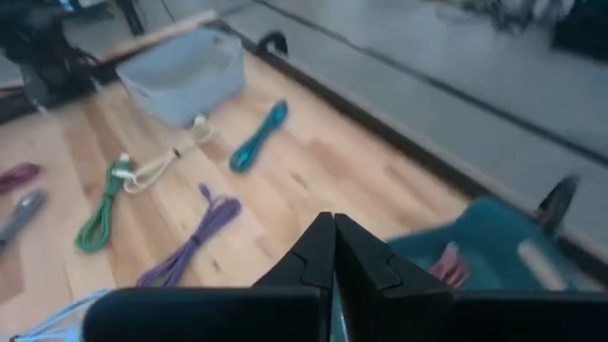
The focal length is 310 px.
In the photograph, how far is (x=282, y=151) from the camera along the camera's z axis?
490mm

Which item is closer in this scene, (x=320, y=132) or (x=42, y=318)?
(x=42, y=318)

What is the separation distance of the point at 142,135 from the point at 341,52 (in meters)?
2.278

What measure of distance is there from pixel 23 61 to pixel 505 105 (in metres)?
2.177

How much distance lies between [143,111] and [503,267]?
588mm

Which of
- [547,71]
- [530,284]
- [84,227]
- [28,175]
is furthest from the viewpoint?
[547,71]

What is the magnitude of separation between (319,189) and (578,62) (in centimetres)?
261.9

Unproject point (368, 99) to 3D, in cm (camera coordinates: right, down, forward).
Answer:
(42.1, -48.2, 203.5)

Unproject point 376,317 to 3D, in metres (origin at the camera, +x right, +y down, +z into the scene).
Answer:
(0.015, 0.029, 0.062)

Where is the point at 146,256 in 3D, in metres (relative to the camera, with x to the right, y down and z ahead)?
(-0.192, 0.102, 0.380)

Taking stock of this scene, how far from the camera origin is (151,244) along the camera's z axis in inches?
15.35

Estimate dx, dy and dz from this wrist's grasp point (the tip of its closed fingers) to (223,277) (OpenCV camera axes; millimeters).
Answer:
(-102, 101, 246)

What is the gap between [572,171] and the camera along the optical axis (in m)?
1.472

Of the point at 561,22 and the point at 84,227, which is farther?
the point at 561,22

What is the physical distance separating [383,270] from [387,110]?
198.3 centimetres

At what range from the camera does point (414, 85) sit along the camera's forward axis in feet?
6.894

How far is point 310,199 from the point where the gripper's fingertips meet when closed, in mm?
316

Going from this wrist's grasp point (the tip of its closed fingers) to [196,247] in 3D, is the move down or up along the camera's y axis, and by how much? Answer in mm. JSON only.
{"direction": "down", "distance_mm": 72}

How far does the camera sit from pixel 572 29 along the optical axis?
209.0 centimetres

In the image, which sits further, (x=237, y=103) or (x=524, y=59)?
(x=524, y=59)

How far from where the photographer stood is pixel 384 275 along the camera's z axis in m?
0.065

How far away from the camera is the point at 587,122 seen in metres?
1.707

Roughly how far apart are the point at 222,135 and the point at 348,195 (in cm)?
23.3

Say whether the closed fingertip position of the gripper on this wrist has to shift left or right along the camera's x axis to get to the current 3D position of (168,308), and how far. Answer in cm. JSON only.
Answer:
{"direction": "left", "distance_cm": 2.6}

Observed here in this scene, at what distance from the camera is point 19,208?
16.26 inches

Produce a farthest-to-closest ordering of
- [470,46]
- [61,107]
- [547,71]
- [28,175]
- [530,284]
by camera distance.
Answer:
[470,46] → [547,71] → [61,107] → [28,175] → [530,284]

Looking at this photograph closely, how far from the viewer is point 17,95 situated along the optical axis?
0.578m
